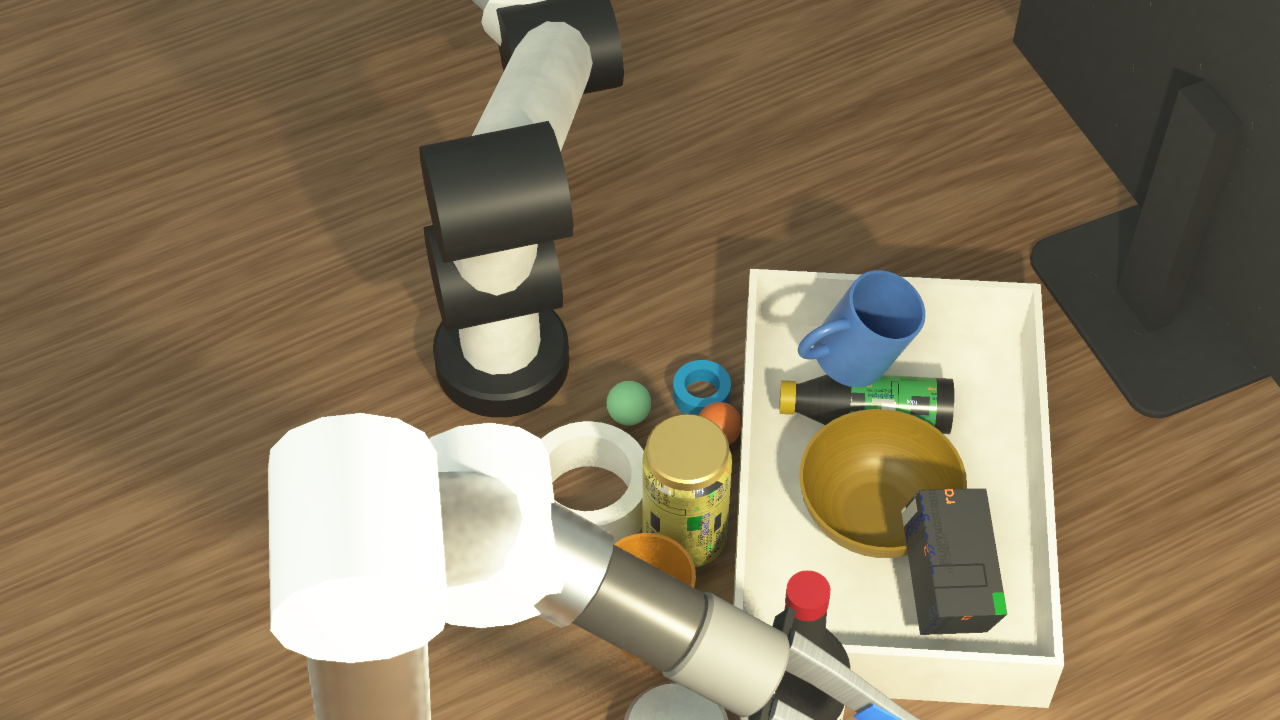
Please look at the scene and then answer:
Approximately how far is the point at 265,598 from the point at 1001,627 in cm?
61.9

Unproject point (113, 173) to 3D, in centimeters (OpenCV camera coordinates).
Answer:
(-51.8, -18.3, 197.5)

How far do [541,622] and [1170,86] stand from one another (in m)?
0.70

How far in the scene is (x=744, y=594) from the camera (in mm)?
1696

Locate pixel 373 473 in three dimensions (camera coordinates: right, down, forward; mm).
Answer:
(-127, 54, 957)

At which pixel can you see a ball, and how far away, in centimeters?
[628,403], 177.0 centimeters

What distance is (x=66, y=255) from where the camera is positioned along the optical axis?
1.92m

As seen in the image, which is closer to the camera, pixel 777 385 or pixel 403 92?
pixel 777 385

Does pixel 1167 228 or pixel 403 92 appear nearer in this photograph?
pixel 1167 228

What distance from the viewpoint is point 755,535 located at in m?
1.73

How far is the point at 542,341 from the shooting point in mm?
1811

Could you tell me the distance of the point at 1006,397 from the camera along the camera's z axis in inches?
71.39

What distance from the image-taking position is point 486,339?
68.84 inches

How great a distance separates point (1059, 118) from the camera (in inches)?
79.35

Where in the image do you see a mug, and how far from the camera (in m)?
[854, 342], 1.702 m

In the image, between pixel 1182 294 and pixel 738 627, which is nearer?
pixel 738 627

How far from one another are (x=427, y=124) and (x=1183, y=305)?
0.76 meters

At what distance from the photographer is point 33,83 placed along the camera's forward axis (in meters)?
2.05

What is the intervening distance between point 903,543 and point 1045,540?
12.5cm
